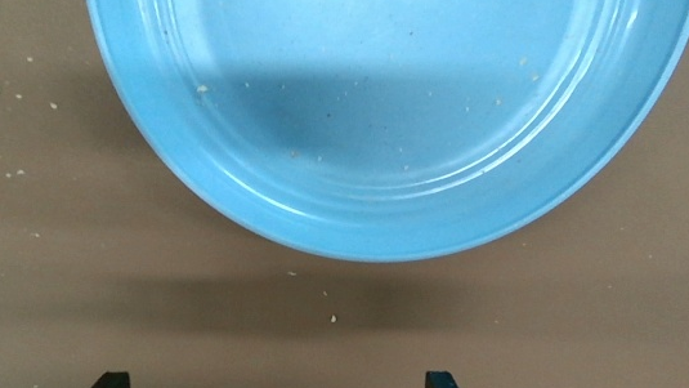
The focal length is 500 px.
<question>how much do i slide the jaws over and up or down so they're lined up on the round blue plate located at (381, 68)
Give it in centimetres.</question>
<answer>right by 3.7, up by 10.7</answer>
<question>What depth does the camera see the round blue plate at in centimetres? Leave out the unit.</question>
<answer>18.8</answer>
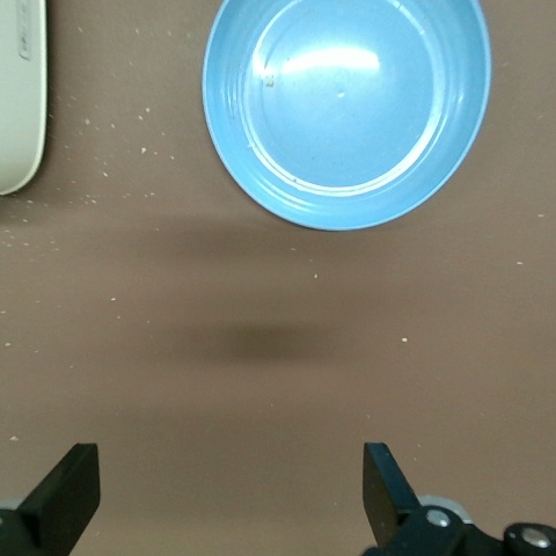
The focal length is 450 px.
<question>how much do i slide the jaws over and up or down so they're lined up on the round blue plate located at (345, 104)
Give it in centimetres.</question>
<answer>right by 7.3, up by 17.9</answer>
<question>What depth does the camera see the round blue plate at in centimetres? Leave out the unit.</question>
<answer>33.1</answer>
